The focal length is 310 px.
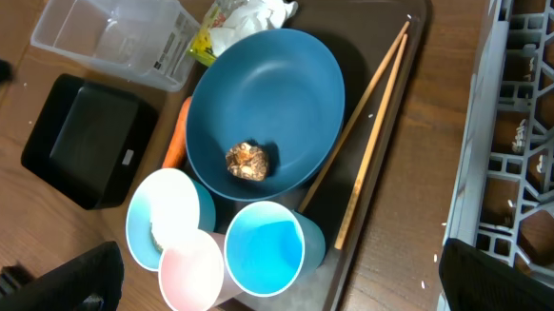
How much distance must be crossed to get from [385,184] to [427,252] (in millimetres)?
73

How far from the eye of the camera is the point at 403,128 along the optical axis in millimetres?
315

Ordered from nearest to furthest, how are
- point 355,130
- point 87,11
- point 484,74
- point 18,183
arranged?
point 484,74 → point 355,130 → point 87,11 → point 18,183

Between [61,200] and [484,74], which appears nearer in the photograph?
[484,74]

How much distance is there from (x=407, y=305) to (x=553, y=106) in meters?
0.21

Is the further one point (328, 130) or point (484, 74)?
point (328, 130)

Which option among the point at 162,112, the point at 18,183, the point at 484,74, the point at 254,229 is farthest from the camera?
the point at 18,183

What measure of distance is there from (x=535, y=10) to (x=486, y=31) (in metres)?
0.09

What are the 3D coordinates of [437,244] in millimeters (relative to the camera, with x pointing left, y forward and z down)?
(-46, 88, 26)

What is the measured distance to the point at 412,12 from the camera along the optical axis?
0.34 m

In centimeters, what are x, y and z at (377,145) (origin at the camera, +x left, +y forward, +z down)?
(-10.5, 32.0, -1.1)

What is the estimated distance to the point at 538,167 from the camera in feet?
0.81

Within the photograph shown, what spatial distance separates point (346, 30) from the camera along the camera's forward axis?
0.37 m

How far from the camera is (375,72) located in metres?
0.34

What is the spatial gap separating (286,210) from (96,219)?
0.39m

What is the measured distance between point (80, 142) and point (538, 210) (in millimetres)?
661

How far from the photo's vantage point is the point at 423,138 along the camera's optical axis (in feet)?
1.00

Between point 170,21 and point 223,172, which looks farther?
point 170,21

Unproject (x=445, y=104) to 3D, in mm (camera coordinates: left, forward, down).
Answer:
(-168, 302, -51)

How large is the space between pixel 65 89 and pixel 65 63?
12.0 centimetres

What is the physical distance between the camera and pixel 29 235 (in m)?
0.58

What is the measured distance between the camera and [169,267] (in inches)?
12.03

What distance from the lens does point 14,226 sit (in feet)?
1.99
